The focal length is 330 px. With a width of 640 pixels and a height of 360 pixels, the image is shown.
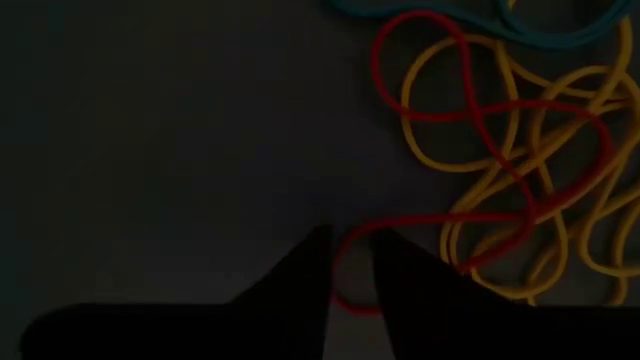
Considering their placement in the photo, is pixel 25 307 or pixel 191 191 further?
pixel 25 307

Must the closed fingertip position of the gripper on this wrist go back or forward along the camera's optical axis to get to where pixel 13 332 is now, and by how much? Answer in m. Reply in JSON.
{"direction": "forward", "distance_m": 0.020}

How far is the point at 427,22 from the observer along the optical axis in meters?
0.077

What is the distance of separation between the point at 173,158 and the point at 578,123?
0.110 m

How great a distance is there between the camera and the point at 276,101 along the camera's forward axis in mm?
87

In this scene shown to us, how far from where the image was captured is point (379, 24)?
0.256 ft

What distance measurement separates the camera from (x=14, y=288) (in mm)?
119

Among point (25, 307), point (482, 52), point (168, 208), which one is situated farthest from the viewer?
point (25, 307)

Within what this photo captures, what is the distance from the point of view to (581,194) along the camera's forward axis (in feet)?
0.286

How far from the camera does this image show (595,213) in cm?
9.2

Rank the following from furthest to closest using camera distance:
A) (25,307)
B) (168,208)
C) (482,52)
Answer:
1. (25,307)
2. (168,208)
3. (482,52)

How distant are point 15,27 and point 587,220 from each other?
0.537 feet

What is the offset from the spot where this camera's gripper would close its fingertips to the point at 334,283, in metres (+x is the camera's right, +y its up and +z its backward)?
(-0.007, -0.017, -0.003)

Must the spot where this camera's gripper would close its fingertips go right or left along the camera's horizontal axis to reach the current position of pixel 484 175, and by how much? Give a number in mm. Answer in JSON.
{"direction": "right", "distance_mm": 34}

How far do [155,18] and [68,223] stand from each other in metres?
0.074

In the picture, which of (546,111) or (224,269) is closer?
(546,111)

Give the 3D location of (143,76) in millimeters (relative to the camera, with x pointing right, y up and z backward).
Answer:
(-48, 28, -86)

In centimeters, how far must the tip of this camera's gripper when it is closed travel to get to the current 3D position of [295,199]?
2.5

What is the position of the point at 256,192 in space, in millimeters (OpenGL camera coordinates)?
(-20, -3, -98)

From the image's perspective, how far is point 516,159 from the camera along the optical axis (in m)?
0.089

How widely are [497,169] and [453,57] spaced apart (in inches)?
1.27

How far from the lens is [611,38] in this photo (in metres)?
0.077

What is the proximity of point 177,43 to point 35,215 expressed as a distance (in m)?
0.078

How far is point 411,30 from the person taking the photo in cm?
7.8

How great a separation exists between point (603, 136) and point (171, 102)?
11.3cm

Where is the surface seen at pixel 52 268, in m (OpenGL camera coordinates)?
(-0.097, -0.031, -0.114)

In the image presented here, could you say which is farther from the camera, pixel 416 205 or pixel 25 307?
pixel 25 307
